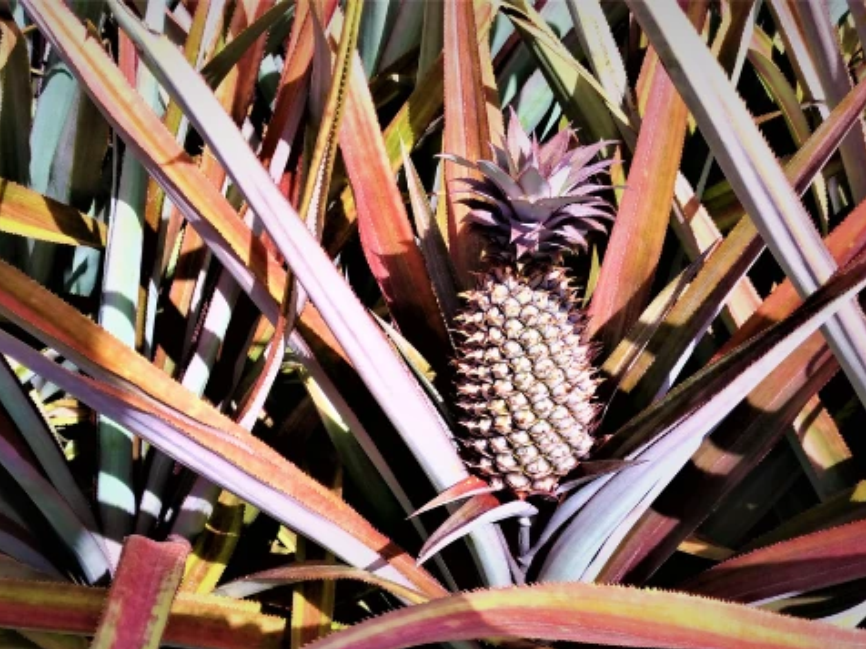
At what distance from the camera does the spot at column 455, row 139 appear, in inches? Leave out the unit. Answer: 35.5
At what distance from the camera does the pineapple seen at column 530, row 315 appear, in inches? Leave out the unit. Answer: 30.4
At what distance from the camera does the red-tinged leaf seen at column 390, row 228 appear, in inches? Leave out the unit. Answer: 34.4
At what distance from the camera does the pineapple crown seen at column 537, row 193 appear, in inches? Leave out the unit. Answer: 29.5
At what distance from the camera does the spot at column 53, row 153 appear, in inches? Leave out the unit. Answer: 41.9
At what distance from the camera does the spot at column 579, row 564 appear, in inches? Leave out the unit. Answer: 31.0
